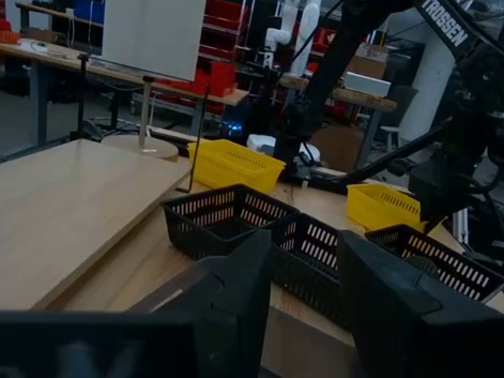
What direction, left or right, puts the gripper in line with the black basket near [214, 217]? Left
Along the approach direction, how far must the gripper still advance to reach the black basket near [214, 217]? 369 millimetres
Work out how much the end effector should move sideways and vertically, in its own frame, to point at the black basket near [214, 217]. Left 105 millimetres, down 159 millimetres
